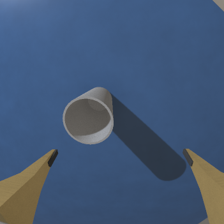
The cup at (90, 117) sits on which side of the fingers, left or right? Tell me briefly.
Confirmed: left.
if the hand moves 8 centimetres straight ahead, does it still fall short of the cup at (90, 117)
yes
